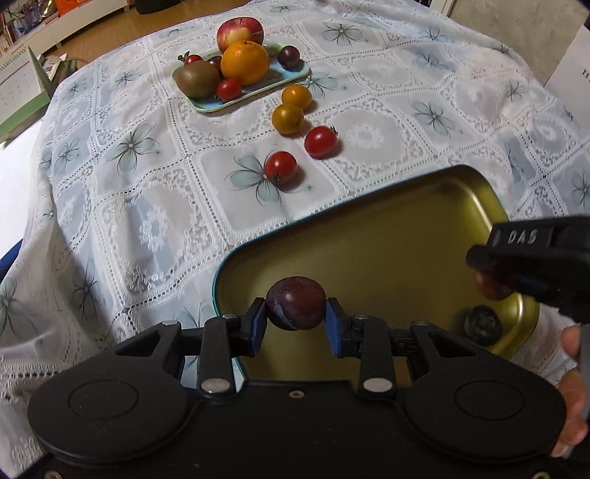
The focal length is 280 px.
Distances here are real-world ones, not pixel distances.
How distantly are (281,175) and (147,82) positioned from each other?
0.294 m

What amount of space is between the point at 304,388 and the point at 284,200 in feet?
0.707

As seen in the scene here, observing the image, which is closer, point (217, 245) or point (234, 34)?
point (217, 245)

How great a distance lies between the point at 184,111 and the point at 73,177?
19.0 centimetres

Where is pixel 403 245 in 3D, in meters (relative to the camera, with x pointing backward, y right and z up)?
(-0.244, 0.098, -0.005)

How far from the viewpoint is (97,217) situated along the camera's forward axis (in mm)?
235

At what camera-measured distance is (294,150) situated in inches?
11.45

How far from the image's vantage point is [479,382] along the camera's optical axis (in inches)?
2.10

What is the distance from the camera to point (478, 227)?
0.860 feet

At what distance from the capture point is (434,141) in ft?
0.981

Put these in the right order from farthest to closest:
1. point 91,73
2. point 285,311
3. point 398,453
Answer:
point 91,73, point 285,311, point 398,453

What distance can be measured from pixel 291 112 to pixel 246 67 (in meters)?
0.105

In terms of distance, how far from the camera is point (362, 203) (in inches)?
8.98

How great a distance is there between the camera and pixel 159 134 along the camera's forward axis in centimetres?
28.5

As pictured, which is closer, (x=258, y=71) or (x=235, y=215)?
(x=235, y=215)

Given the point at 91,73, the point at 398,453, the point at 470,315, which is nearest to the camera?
the point at 398,453

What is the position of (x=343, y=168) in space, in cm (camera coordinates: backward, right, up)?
(-27.5, 4.7, 7.4)

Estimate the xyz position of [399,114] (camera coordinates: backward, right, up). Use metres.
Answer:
(-0.306, 0.128, 0.160)

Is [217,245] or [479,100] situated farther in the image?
[479,100]

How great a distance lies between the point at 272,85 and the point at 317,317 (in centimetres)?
32.1

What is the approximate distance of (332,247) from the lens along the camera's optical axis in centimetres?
23.4

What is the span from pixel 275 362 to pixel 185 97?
1.132ft

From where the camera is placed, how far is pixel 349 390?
6.0 centimetres
